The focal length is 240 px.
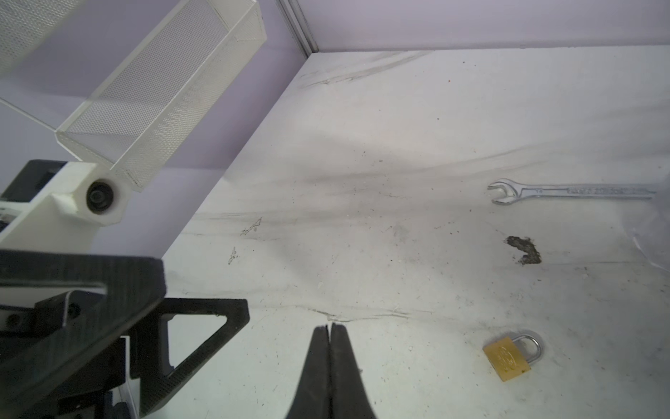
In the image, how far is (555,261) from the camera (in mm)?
233

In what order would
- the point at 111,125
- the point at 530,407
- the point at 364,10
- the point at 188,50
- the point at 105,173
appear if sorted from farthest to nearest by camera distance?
the point at 364,10, the point at 188,50, the point at 111,125, the point at 530,407, the point at 105,173

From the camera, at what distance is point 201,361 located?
6.13 inches

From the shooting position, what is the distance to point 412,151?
0.349 m

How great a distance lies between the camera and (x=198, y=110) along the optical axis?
367mm

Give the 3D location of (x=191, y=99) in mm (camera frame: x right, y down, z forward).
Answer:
(-211, -151, 342)

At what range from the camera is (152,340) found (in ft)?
0.530

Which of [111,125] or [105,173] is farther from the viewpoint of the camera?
[111,125]

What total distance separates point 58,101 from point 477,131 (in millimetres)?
596

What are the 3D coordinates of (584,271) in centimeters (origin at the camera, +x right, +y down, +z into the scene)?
(22.0, 5.1, 22.2)

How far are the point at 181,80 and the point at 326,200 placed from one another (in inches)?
13.39

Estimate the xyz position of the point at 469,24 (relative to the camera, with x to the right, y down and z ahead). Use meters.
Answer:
(0.218, -0.280, 0.387)

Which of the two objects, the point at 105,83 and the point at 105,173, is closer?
the point at 105,173

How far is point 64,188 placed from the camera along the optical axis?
0.435ft

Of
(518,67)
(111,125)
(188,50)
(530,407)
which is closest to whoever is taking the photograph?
(530,407)

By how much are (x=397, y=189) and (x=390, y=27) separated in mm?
338

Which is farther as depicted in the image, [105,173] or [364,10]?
[364,10]

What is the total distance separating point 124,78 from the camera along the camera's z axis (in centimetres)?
36.8

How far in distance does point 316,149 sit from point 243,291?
252mm

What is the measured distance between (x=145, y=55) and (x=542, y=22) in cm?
59.8

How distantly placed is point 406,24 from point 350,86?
14.4cm

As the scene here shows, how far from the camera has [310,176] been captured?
1.351 ft

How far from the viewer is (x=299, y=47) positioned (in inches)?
24.07
